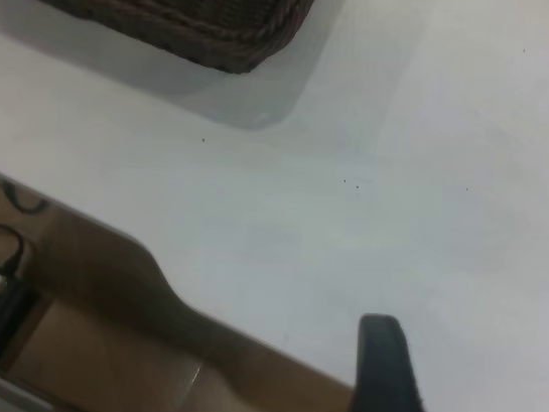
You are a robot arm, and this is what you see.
From where this photo was taken, how far away is the spot at pixel (536, 184) (metres)? No need to be exact.
0.44
Is the spot at pixel (121, 401) or is the spot at pixel (439, 94) the farther one from the camera?
spot at pixel (121, 401)
Judging from the image, how far is the spot at pixel (498, 160) from the spot at pixel (245, 155) (metres)? No need to be exact.
0.18
